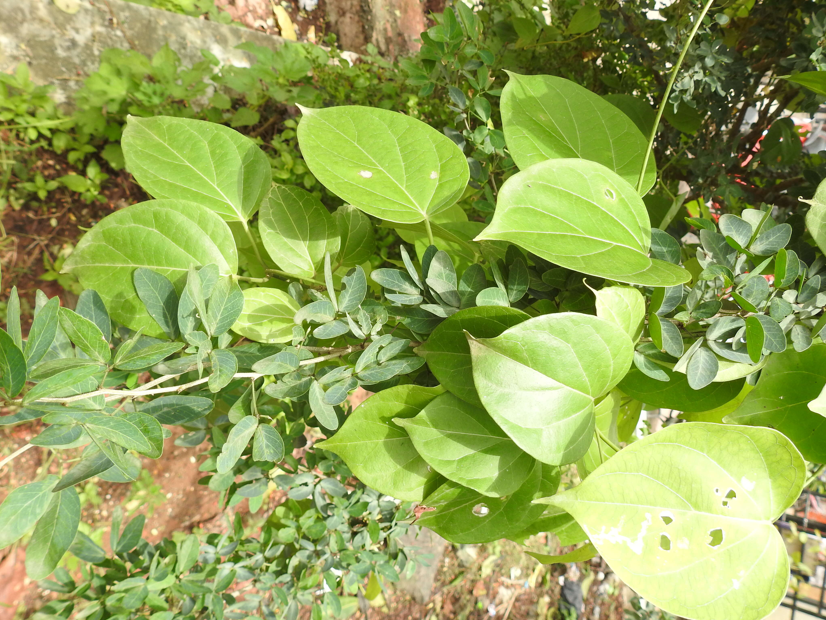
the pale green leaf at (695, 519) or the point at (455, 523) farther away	point at (455, 523)
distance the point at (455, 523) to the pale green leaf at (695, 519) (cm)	12.1
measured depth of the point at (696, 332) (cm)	28.6
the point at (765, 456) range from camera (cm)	26.9
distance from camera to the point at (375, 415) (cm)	29.3
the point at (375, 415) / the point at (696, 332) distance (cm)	16.5
